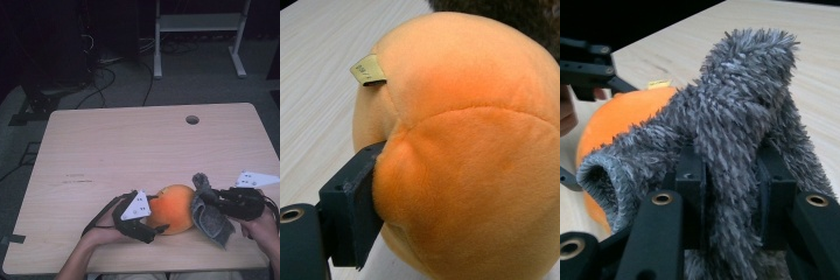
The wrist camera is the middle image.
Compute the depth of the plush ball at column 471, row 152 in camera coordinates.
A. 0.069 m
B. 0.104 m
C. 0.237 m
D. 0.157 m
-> A
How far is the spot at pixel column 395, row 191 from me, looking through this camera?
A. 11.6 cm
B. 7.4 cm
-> B
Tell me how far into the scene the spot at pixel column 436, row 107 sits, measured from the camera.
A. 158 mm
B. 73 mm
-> B
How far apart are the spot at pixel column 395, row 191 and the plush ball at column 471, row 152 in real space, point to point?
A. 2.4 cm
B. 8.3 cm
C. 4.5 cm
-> A
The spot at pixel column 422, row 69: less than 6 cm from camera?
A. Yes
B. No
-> B
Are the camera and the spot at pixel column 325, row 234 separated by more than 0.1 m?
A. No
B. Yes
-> A
